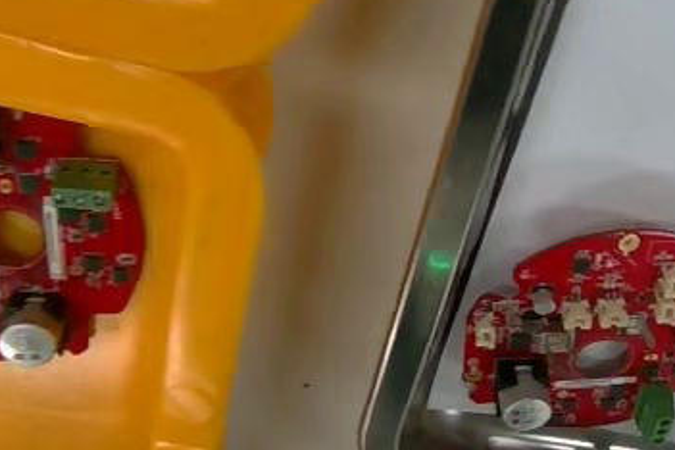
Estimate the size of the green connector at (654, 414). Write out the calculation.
True size: about 2.1 cm
Opposite edges: (654, 383), (654, 445)
Apparent size = 445 - 383 = 62 px
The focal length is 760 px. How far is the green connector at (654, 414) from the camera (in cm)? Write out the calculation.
Depth = focal length * true size / apparent size = 760 * 2.1 / 62 = 25.7 cm
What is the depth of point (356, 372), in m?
0.262
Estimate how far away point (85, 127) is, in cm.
21.1
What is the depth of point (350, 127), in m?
0.219
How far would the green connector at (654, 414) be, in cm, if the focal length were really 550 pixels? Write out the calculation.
Depth = focal length * true size / apparent size = 550 * 2.1 / 62 = 18.6 cm
